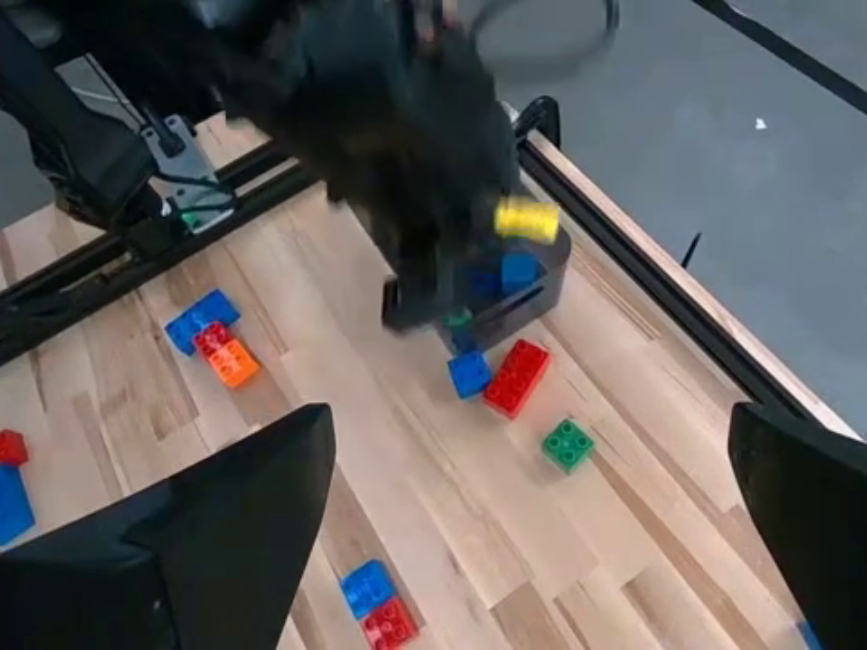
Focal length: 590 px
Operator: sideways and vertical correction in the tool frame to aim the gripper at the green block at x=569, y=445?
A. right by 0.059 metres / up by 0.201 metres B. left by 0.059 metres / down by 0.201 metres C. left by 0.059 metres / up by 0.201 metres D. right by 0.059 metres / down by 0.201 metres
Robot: D.
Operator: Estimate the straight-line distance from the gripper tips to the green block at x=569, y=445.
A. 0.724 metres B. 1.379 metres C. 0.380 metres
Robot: C.
